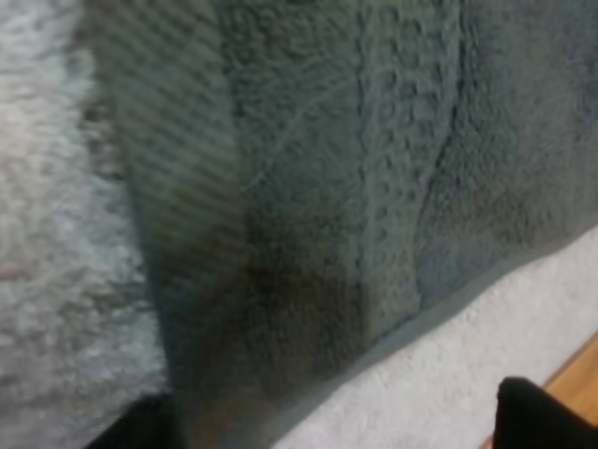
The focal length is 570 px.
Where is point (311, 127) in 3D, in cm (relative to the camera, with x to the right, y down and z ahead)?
(0.0, -2.1, 10.9)

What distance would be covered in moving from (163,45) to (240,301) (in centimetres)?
4.9

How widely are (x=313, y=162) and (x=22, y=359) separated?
0.061m

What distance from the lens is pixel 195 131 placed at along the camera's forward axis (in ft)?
0.304

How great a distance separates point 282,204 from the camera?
11.2 cm

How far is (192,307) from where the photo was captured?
0.306 feet

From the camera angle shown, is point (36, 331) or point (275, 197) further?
point (275, 197)

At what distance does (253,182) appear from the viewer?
4.12 inches

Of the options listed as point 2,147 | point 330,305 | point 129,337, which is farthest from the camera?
point 330,305

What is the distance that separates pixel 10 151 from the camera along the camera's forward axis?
0.076 meters

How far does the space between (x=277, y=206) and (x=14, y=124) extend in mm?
49

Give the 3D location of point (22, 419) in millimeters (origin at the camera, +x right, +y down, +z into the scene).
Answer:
(-46, 30, 92)

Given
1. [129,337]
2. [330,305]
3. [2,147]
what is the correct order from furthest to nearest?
[330,305]
[129,337]
[2,147]

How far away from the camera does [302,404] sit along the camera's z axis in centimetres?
14.5

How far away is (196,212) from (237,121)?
0.017m

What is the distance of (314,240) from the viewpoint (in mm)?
123

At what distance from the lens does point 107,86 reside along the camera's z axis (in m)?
0.080

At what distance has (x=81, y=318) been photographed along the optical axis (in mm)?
92

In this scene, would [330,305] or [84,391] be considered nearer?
[84,391]

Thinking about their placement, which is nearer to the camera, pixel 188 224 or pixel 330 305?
pixel 188 224

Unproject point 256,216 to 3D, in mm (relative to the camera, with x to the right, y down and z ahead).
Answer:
(-11, -3, 109)
